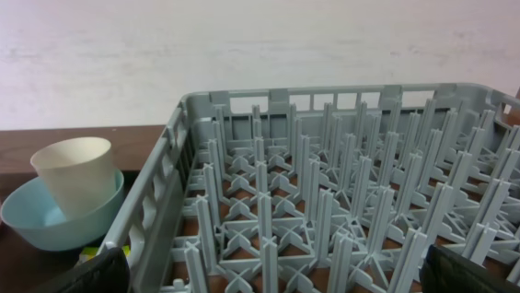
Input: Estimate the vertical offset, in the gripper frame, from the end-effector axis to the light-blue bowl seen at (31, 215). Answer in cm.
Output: Down: 11.9 cm
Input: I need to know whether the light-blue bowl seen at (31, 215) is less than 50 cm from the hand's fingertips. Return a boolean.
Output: True
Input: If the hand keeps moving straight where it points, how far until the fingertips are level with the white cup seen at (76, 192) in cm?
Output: Around 20.0 cm
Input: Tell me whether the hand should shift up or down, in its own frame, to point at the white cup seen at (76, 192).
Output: Down
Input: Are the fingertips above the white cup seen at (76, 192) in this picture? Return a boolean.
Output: False
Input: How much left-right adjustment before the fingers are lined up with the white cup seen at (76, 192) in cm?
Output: Left: 20.6 cm
